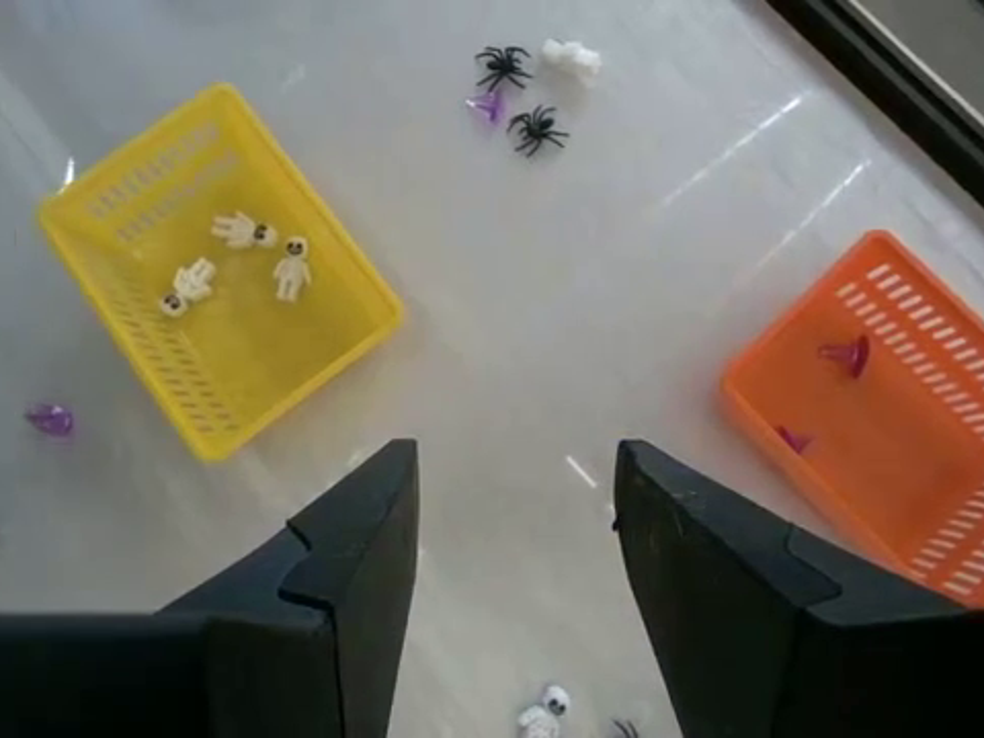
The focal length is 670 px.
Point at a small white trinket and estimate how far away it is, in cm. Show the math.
Location: (294, 267)
Edge pixels: (292, 238), (292, 300)
Span in pixels = 300 - 238 = 62 px
True span ≈ 3.3 cm
Depth = focal length · true span / span in pixels = 670 · 3.3 / 62 = 35.7 cm
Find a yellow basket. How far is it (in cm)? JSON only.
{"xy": [234, 359], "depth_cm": 35.2}
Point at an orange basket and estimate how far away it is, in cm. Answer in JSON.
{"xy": [921, 433], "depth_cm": 35.0}
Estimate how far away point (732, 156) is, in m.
0.378
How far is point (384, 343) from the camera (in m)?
0.359
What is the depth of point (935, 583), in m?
0.314
